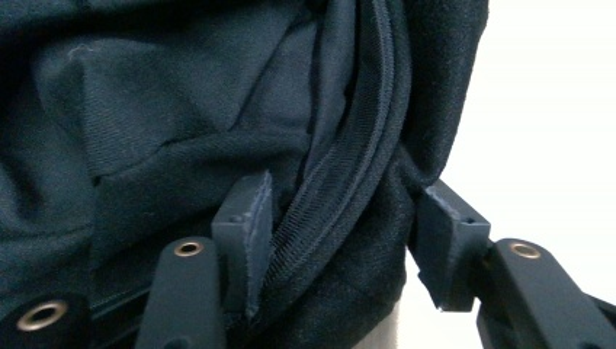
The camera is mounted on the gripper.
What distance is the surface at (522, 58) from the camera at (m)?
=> about 0.138 metres
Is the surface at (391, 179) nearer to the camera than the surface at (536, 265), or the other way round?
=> the surface at (536, 265)
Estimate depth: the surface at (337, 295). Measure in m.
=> about 0.097 metres
